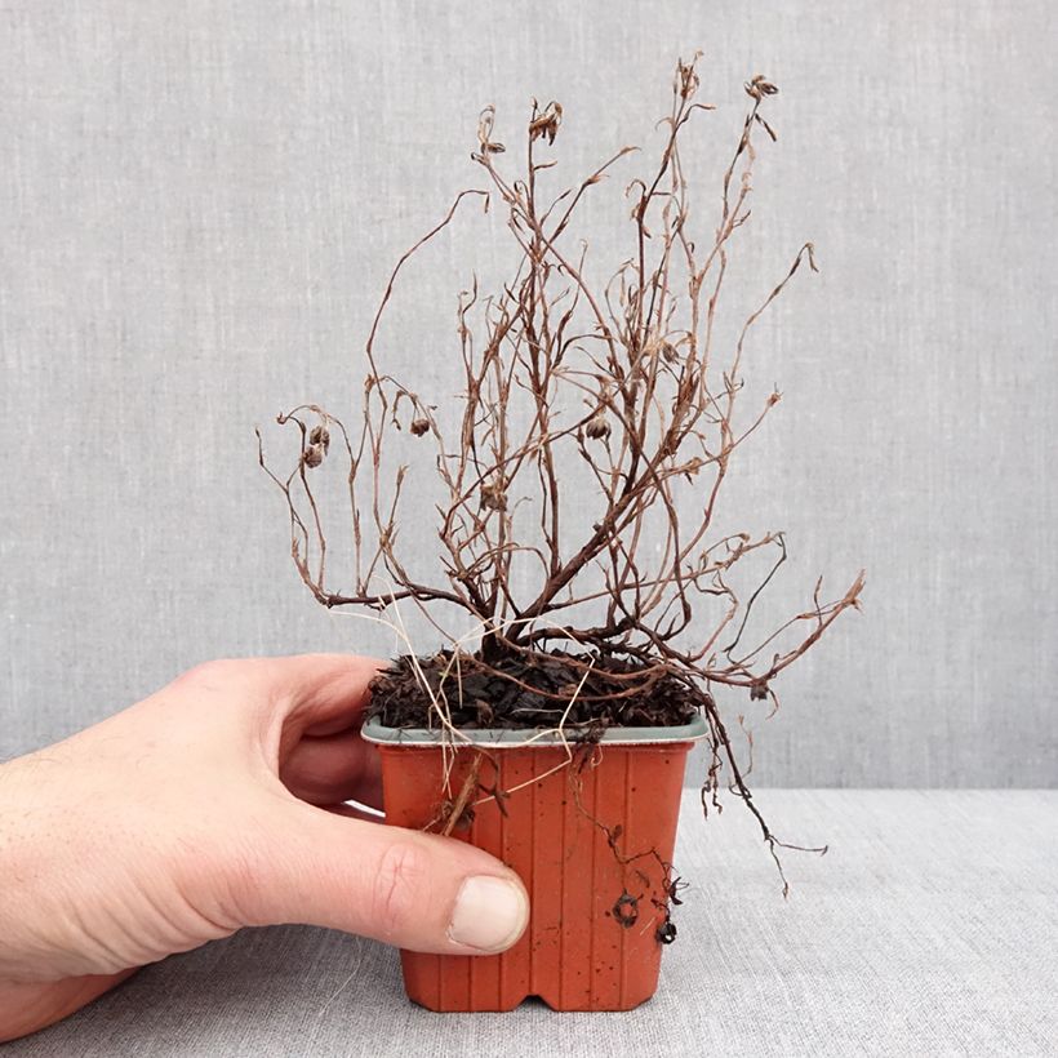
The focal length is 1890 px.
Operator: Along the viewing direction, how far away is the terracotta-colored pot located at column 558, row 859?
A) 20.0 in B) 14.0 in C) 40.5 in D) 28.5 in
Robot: A) 20.0 in
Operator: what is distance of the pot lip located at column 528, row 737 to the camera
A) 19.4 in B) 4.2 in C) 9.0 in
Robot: A) 19.4 in
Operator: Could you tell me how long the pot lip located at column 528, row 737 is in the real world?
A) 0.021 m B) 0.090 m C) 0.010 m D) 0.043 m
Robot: B) 0.090 m
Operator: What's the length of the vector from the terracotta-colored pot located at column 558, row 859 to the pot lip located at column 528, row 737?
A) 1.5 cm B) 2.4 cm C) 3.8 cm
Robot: C) 3.8 cm
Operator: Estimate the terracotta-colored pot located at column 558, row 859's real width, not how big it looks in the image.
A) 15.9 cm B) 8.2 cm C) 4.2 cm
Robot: B) 8.2 cm
